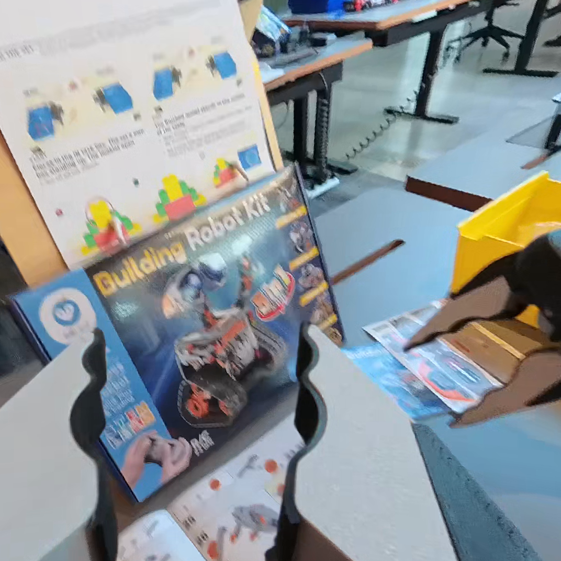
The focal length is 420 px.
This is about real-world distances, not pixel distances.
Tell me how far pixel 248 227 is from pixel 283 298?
0.087 metres

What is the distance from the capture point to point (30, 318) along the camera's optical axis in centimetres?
30.3

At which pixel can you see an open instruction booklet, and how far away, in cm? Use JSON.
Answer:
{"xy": [207, 533], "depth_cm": 35.0}

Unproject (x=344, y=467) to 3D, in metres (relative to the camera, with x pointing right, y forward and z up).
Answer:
(0.012, 0.078, -0.036)

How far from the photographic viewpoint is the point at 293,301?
0.484 metres

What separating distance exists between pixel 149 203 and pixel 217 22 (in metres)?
0.195

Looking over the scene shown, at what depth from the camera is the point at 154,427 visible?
37.0 centimetres

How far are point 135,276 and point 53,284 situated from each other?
7.0 centimetres

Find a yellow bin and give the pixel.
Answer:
(550, 223)

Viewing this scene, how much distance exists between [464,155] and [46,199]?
0.962 m

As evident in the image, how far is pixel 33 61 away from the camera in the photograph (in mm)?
374

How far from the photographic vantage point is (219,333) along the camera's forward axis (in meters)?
0.418

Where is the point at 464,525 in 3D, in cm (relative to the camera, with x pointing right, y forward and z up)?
(3.0, 6.9, -4.1)

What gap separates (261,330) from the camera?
17.89 inches

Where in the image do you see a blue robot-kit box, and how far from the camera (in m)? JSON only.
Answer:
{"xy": [191, 326], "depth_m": 0.397}

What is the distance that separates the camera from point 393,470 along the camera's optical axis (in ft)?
0.260

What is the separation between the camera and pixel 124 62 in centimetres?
42.7
